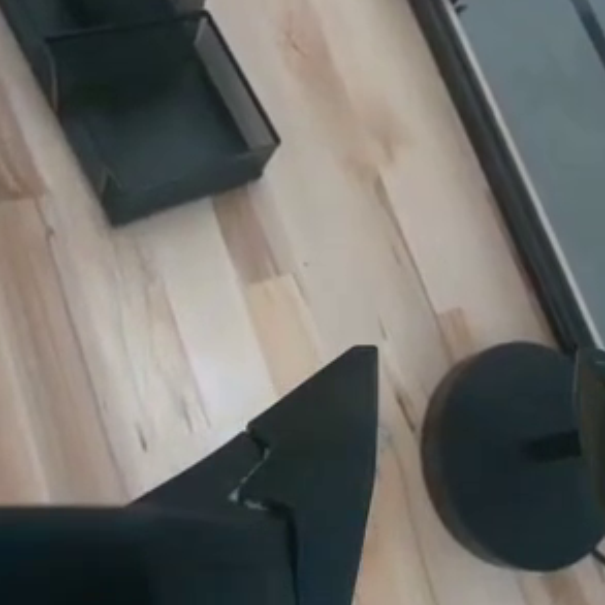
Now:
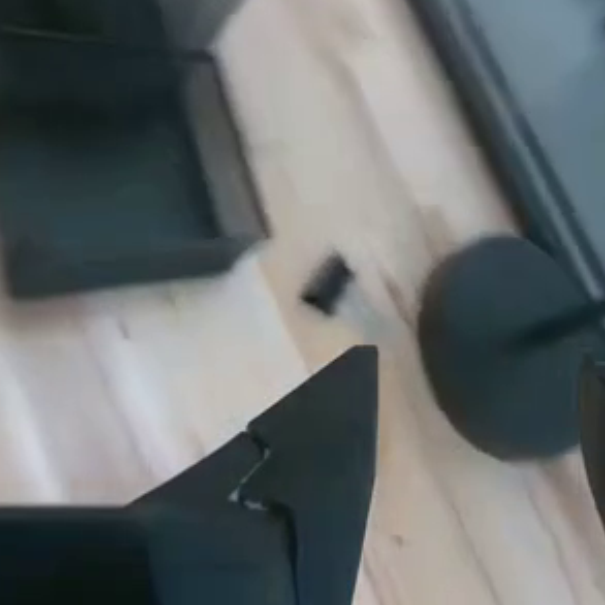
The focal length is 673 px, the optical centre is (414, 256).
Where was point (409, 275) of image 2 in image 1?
[420, 382]
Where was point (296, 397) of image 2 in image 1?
on the gripper
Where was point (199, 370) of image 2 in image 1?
hidden
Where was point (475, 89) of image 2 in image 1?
[514, 188]
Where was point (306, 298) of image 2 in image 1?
hidden
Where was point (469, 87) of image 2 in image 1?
[508, 186]
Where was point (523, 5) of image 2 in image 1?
out of view
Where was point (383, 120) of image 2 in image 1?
[412, 228]
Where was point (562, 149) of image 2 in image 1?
out of view
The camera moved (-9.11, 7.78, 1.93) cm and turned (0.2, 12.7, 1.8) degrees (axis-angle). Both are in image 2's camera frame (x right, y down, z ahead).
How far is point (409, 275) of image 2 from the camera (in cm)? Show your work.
Same point in image 1: (420, 382)
Lens distortion: small
Without the rotation = (420, 382) rotated by (-0.2, -12.7, -1.8) degrees = (273, 389)
Disparity in x = 273 − 409 = -136 px
Pixels from centre = 273 − 414 = -141 px
Depth = (focal length × move right − pixels from centre × move ahead) ÷ disparity = (673 × (-9.11) − (-141) × 1.93) ÷ (-136) = (-6131.03 − (-272.13)) ÷ (-136) = -5858.9 ÷ (-136) = 43.1 cm
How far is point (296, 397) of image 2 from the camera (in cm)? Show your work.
Same point in image 1: it moves with the camera, so can't triangulate
Estimated depth ≈ 8.5 cm
